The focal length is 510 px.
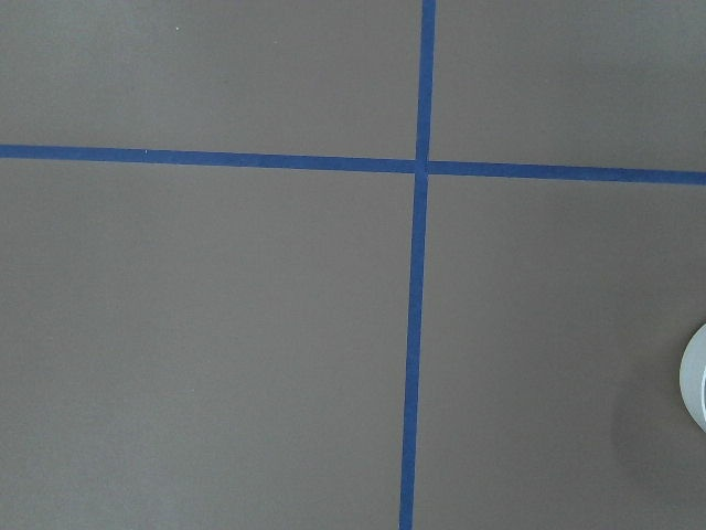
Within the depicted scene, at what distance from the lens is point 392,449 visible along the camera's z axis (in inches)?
14.99

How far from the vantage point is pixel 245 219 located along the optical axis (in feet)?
1.247

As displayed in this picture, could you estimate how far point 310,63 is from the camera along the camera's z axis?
37.7 centimetres

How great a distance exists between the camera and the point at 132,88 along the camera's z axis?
0.380 meters

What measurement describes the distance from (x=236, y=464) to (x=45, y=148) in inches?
10.84

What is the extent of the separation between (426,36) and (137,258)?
0.882 ft

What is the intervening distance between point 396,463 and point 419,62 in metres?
0.296

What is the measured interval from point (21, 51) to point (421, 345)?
1.216 feet

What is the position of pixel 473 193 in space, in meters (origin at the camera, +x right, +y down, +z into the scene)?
(0.088, -0.054, 0.377)

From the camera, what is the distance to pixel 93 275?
1.256 feet

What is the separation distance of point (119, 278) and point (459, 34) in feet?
1.012

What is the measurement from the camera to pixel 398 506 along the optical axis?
15.00 inches

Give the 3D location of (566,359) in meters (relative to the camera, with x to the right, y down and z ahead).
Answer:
(0.156, 0.067, 0.377)

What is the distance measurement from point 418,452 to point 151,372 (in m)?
0.207

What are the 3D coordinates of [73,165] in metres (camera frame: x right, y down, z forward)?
(-0.209, -0.077, 0.382)

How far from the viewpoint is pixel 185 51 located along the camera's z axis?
379mm

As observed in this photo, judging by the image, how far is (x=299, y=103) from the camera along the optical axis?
0.378 meters

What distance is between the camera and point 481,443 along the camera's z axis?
37.9 cm
